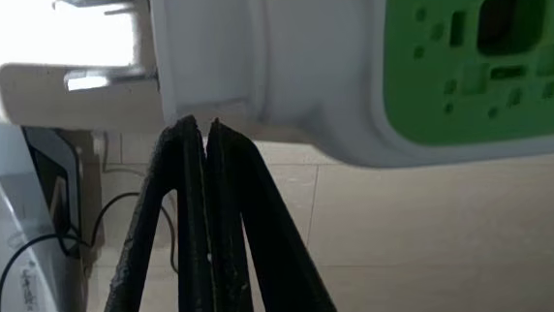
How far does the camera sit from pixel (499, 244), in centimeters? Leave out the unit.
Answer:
118.8
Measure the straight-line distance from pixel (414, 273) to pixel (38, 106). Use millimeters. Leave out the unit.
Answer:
1079
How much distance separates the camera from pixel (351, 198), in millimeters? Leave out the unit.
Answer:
1103
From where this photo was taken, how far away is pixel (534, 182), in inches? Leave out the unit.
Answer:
45.0
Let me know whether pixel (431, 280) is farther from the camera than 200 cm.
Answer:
No
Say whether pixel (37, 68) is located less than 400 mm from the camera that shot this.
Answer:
Yes
